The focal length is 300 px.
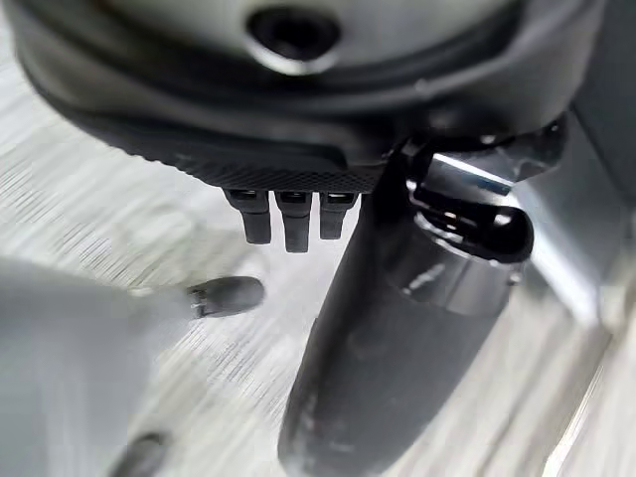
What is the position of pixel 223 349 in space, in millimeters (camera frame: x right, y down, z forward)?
(-204, 184, 566)

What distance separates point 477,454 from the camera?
2.455 ft

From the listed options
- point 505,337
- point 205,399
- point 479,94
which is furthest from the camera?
point 505,337

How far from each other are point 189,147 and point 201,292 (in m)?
0.548

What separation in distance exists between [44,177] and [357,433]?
2.226ft

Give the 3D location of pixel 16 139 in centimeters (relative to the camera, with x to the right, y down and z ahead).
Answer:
(-52.6, -18.4, 50.1)

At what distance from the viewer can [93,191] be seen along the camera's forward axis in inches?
20.78

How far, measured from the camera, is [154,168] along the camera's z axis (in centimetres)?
55.7

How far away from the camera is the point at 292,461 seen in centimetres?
8.4

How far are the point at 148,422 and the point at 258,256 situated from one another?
33.3cm

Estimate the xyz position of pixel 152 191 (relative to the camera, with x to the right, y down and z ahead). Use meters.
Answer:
(-0.326, -0.106, 0.551)

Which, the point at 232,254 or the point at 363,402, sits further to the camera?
the point at 232,254

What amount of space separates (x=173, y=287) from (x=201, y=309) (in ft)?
0.204

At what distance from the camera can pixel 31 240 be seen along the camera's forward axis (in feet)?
1.620

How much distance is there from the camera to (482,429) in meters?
0.761

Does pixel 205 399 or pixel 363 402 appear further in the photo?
pixel 205 399

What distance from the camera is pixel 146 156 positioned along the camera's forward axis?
69mm

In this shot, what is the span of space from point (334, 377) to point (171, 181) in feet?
1.957

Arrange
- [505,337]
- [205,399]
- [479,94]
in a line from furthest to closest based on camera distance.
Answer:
[505,337] → [205,399] → [479,94]

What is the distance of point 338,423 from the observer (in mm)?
70

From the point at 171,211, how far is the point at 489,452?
0.916 meters

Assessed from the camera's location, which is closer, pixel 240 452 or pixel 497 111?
pixel 497 111

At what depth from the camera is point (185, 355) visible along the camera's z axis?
0.544 metres
